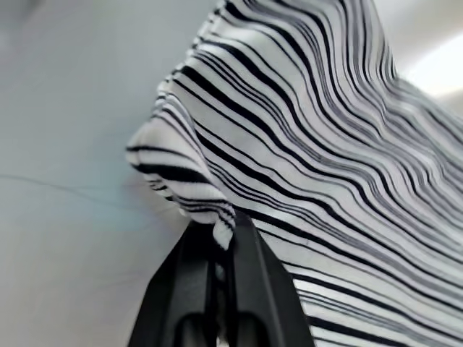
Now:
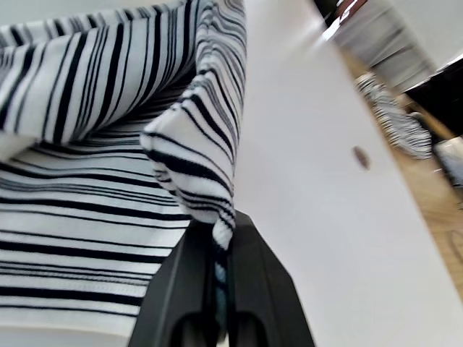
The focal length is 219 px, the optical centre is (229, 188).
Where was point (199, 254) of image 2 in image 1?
on the gripper
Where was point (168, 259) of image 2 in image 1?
on the gripper
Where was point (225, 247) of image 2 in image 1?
on the gripper
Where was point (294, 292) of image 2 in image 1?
on the gripper
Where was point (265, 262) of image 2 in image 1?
on the gripper
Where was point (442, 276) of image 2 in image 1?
out of view
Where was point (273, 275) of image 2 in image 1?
on the gripper
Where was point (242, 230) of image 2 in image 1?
on the gripper
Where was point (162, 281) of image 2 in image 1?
on the gripper
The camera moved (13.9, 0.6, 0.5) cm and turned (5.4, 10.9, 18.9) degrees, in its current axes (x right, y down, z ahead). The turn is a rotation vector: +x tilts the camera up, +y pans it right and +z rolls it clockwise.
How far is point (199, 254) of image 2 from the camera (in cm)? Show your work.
Same point in image 1: it moves with the camera, so can't triangulate
Depth by eye ≈ 6.4 cm
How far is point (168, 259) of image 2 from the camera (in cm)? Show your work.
Same point in image 1: it moves with the camera, so can't triangulate
Depth by eye ≈ 6.3 cm
